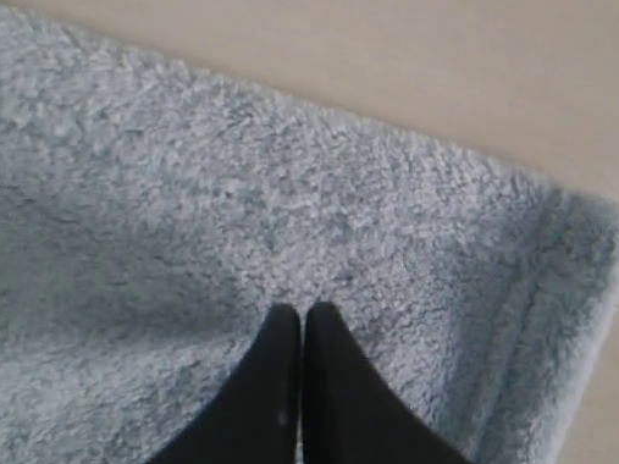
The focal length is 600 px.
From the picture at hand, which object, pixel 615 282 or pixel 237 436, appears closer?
pixel 237 436

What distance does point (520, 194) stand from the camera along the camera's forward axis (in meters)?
0.145

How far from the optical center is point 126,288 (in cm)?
14.0

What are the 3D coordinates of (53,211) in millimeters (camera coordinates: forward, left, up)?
(138, 58, 5)

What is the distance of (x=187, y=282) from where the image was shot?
0.141 meters

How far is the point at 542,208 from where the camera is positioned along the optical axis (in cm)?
14.5

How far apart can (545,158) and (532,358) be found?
0.048 m

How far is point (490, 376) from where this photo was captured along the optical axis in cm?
14.7

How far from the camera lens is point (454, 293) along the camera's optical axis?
0.146 meters

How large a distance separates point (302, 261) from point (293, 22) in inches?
2.22

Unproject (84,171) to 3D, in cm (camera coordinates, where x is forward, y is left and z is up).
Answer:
(13.8, 5.1, 1.4)

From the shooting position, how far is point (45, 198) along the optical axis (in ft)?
0.452

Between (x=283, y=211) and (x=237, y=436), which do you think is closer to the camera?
(x=237, y=436)

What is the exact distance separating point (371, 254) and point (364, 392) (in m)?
0.061

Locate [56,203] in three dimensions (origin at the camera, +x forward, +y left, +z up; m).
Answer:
(0.138, 0.058, 0.007)

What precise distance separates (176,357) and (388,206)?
0.200 ft

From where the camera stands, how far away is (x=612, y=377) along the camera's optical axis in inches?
5.90

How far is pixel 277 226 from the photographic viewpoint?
0.465 ft

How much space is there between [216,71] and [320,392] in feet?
0.266
